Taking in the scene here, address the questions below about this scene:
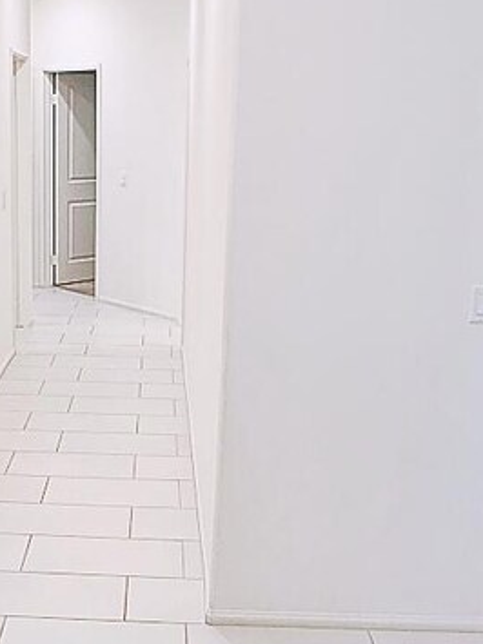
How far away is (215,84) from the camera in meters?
3.82

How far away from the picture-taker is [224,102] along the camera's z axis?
10.9 ft

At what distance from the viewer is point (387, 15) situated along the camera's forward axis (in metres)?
2.88

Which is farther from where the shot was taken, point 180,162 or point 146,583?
point 180,162

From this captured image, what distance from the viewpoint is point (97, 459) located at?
4.61m

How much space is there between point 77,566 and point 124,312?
476 cm

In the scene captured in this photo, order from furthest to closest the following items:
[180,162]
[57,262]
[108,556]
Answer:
1. [57,262]
2. [180,162]
3. [108,556]

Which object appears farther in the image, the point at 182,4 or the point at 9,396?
the point at 182,4

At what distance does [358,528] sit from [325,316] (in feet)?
2.26

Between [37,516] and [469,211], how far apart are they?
202 cm

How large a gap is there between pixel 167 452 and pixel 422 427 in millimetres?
1850

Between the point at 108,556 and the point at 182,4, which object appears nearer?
the point at 108,556

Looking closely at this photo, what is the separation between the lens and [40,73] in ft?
28.5

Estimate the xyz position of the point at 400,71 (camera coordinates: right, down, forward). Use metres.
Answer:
(0.44, -0.71, 2.91)

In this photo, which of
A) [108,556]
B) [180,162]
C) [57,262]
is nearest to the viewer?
[108,556]

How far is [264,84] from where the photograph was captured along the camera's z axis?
2.89 metres

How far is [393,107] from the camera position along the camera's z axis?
2.93 meters

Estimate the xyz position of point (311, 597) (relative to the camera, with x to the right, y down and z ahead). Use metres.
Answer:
(0.21, 0.87, 3.25)

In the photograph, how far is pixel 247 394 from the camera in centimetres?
309

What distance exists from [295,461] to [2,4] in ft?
12.5

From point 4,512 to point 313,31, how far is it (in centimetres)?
221

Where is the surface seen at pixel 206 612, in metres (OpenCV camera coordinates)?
(-0.12, 0.93, 3.25)

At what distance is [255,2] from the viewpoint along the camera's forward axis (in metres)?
2.84
